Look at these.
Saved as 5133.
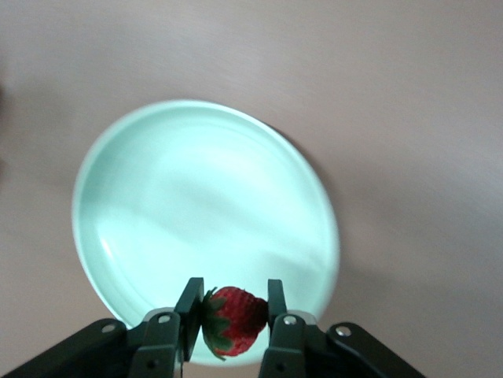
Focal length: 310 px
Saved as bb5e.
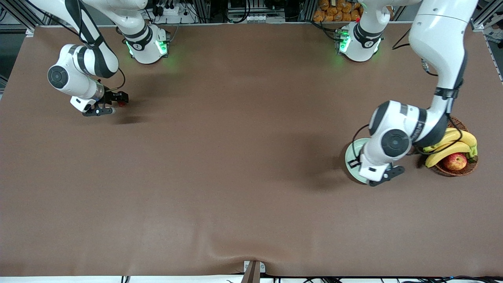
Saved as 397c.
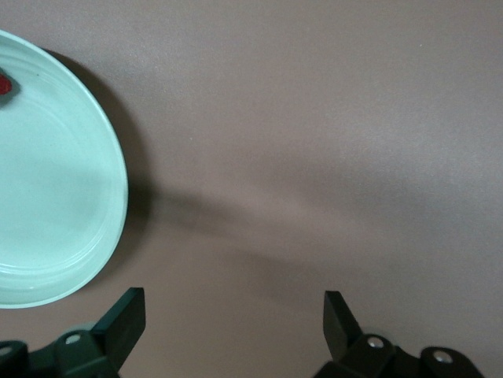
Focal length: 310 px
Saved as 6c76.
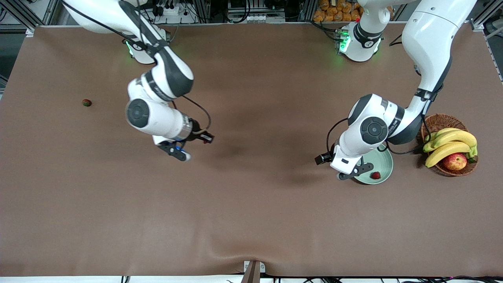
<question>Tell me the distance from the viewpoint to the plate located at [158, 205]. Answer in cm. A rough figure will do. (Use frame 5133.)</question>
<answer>24</answer>
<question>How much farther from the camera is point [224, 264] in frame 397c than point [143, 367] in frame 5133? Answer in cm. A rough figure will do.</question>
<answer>17</answer>
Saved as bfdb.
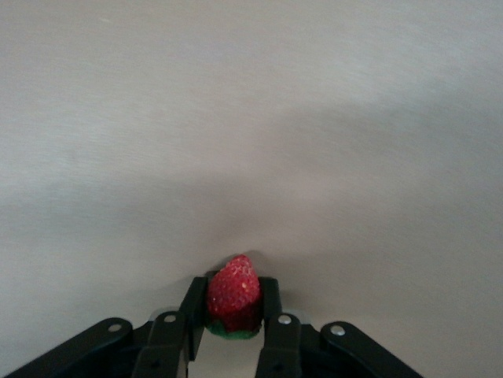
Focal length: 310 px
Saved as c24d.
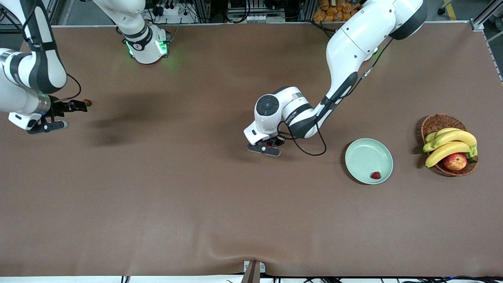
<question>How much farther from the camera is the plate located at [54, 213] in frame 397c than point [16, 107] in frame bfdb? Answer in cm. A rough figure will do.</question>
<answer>9</answer>
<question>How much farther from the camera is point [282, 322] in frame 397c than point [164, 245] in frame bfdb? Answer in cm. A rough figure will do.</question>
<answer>11</answer>
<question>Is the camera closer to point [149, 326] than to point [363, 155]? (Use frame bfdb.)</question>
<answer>yep</answer>
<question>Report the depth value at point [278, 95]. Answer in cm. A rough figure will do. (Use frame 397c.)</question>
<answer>22</answer>
